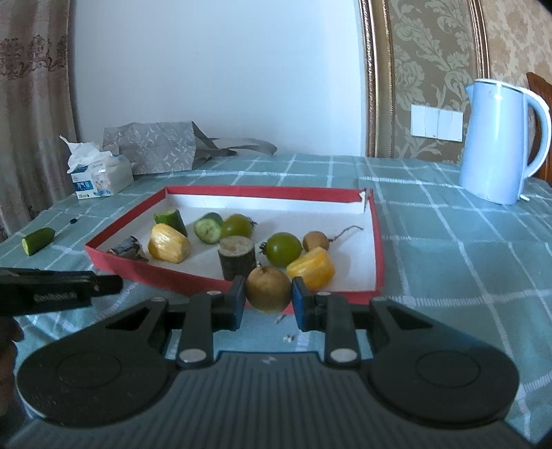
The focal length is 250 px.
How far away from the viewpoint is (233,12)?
635 millimetres

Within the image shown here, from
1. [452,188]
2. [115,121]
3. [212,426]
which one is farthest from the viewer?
[115,121]

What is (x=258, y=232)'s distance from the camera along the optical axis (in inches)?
12.41

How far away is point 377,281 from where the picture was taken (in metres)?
0.187

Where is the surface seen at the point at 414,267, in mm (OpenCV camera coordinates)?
(153, 50, 234)

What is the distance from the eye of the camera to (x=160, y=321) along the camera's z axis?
0.241 feet

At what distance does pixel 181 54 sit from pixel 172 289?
2.780 feet

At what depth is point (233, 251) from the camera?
0.228 m

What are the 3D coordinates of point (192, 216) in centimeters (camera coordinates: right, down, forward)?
(-11.0, -0.4, 36.8)

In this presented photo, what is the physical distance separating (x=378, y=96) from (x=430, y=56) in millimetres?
214

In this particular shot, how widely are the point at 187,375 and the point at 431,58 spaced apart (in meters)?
0.812

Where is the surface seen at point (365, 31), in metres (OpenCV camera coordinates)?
(0.259, -0.498, 0.514)

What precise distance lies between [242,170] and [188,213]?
0.220 m

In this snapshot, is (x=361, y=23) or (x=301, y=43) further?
(x=301, y=43)

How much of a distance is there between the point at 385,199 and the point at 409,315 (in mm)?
348

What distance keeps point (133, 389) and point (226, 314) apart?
0.161 feet

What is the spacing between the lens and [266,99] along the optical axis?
757 mm

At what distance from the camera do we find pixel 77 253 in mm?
298

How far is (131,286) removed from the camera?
239 millimetres

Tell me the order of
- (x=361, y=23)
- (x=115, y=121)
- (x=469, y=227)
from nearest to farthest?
1. (x=469, y=227)
2. (x=361, y=23)
3. (x=115, y=121)

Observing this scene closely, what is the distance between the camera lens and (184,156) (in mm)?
568

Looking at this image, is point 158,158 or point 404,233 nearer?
point 404,233

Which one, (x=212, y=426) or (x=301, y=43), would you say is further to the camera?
(x=301, y=43)
